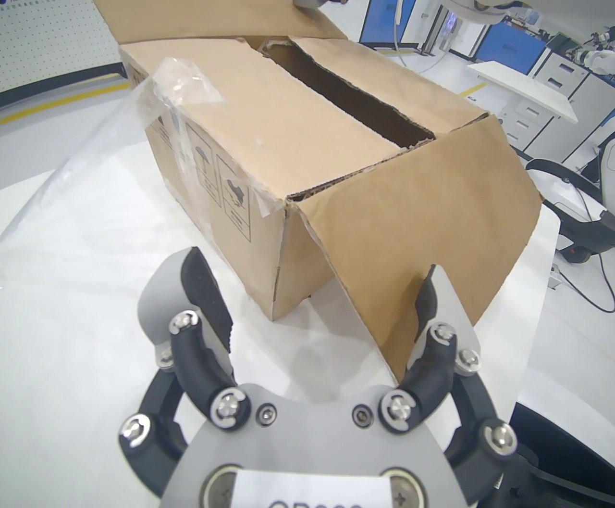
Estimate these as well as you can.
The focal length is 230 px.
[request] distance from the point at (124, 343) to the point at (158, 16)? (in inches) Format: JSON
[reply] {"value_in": 12.5}
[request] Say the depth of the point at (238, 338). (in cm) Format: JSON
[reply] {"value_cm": 21.5}
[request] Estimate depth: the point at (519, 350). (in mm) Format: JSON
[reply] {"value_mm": 267}
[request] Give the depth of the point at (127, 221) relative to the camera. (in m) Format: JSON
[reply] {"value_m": 0.265}
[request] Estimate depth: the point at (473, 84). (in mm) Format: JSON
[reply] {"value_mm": 3825}
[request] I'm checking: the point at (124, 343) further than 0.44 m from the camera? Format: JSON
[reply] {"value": false}
